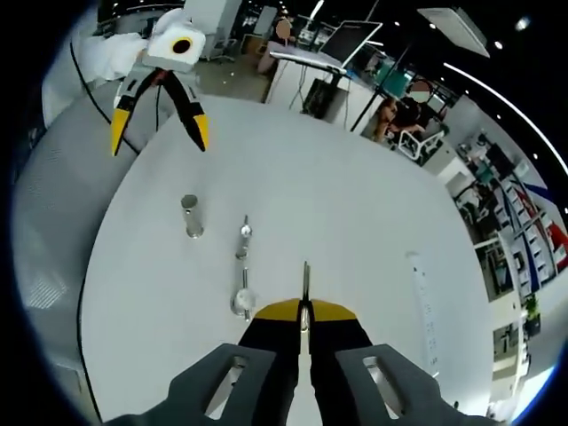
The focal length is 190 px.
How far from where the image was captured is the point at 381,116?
1.807 m

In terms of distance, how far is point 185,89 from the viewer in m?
0.180

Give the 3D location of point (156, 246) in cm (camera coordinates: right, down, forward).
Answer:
(-18.0, 3.8, 19.6)

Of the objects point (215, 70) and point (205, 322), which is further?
point (215, 70)

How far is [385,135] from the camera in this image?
1906mm

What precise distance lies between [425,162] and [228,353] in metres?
3.834

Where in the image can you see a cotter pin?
(305, 282)

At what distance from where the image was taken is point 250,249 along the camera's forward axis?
24.6cm

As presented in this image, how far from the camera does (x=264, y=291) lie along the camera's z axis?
0.726ft

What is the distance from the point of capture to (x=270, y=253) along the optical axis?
25.3 centimetres

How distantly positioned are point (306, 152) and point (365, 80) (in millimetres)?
2259

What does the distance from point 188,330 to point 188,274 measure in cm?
6.9

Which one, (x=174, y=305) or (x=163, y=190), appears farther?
(x=163, y=190)

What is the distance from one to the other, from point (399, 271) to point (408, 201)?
0.254 meters

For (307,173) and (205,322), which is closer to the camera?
(205,322)

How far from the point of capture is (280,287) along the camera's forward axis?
23.1cm

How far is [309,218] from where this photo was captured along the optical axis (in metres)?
0.310

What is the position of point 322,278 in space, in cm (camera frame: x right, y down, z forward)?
(4.0, 8.7, 25.9)
